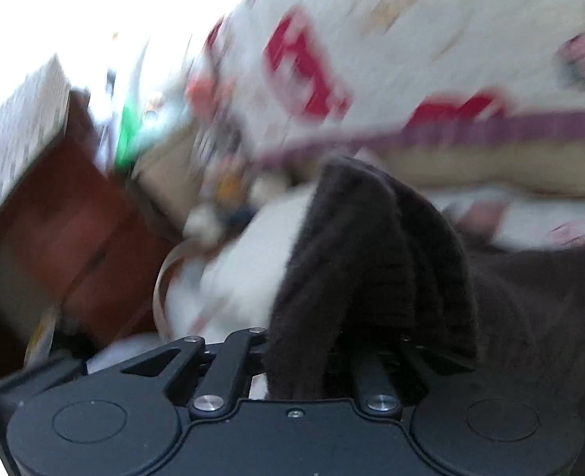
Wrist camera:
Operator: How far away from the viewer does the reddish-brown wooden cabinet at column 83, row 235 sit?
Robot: 588 mm
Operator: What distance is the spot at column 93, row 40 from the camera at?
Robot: 883 mm
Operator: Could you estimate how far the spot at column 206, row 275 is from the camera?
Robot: 535 mm
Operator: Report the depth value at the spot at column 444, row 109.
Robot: 367 mm
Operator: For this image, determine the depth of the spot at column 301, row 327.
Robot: 78 mm
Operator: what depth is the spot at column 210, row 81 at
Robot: 700 mm
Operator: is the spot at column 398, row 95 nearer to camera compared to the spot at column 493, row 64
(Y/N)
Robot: N
